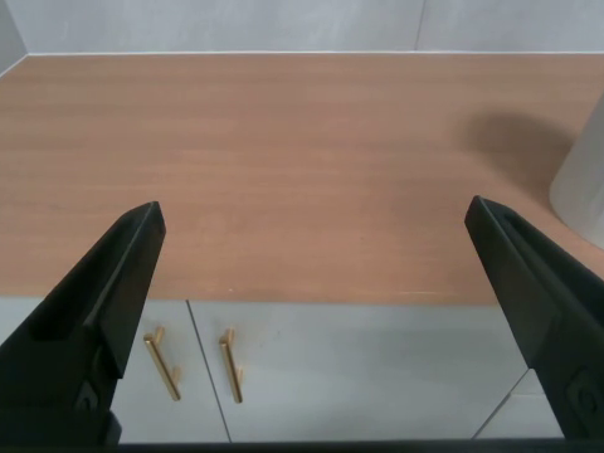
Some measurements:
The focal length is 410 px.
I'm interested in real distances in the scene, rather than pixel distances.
Query: Now find how far pixel (166, 357) is from pixel (448, 29).
Result: About 30.9 in.
Query: Report the depth value at pixel (448, 29).
Result: About 32.0 in.
Query: Where along the depth axis is pixel (554, 152), counting from the camera?
Result: About 22.1 in.
Query: As seen in the photo, which lies farther from the camera: pixel (546, 67) or pixel (273, 379)?
Result: Pixel (546, 67).
Query: Would pixel (166, 357) be more than 9 in from the camera in this shot?
Result: Yes.
Query: Can you tell how far pixel (393, 74) is from the camera?
Result: About 29.7 in.
